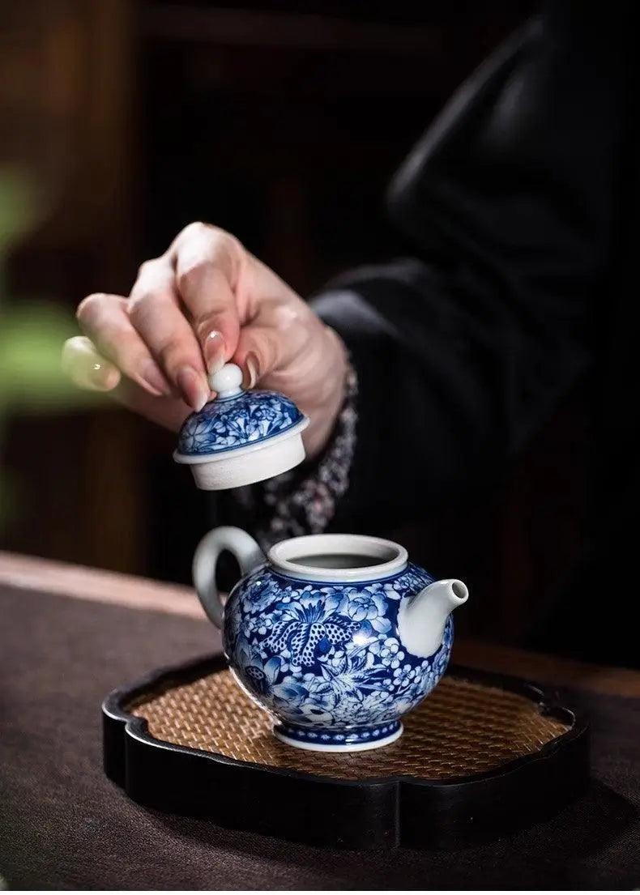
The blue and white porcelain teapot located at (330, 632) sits 720 mm from the camera.
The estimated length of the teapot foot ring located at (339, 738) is 50 mm.
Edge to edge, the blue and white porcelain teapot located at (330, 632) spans 104 mm.
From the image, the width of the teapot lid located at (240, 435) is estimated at 55 mm.
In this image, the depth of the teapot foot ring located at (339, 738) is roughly 743 mm.
